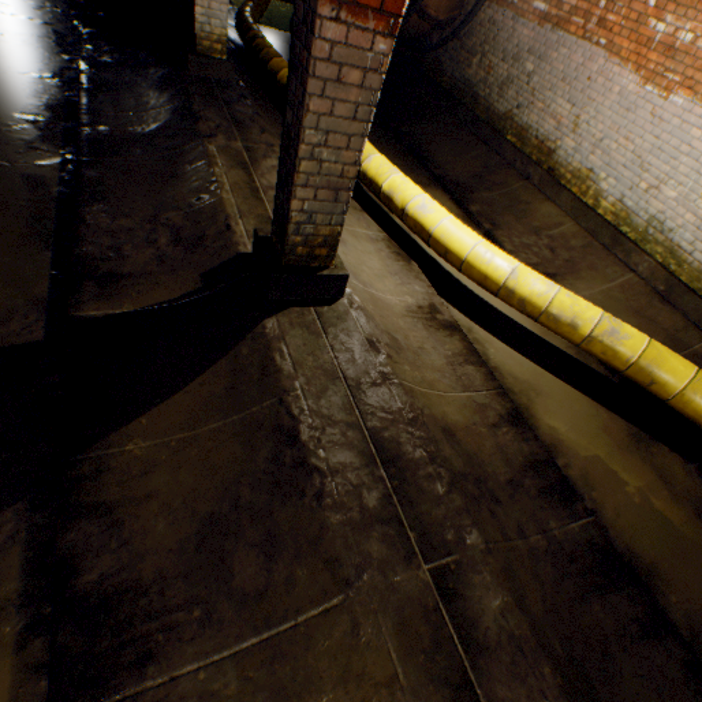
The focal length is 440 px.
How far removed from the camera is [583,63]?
6.27 m

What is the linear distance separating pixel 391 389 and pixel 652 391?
9.03 feet

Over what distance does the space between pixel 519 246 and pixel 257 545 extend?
5390 mm

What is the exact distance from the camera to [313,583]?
214cm

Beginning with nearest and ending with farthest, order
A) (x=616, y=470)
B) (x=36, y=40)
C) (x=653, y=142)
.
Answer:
(x=616, y=470) < (x=653, y=142) < (x=36, y=40)

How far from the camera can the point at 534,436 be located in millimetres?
3576

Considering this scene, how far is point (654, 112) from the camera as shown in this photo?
17.7ft

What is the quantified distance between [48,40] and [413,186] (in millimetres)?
6612

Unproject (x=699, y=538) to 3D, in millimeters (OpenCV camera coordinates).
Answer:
(2873, 1549, 3364)

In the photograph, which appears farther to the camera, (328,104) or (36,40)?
(36,40)

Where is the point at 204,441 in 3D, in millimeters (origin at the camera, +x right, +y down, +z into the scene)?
(-903, 569, 2759)

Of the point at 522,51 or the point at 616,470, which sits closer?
the point at 616,470

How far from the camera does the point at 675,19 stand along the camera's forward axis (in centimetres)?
508

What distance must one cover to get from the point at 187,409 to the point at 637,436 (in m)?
4.05

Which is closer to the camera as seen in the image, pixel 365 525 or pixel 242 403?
pixel 365 525

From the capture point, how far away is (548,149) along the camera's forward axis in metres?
6.95

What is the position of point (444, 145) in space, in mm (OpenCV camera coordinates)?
(1773, -3842, 8234)

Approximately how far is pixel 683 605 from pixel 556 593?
124 centimetres

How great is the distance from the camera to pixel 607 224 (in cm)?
600

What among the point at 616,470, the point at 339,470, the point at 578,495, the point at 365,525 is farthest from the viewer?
the point at 616,470

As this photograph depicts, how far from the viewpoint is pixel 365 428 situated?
2.79 metres

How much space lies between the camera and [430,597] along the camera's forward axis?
2129 millimetres

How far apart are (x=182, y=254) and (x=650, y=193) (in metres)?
5.73
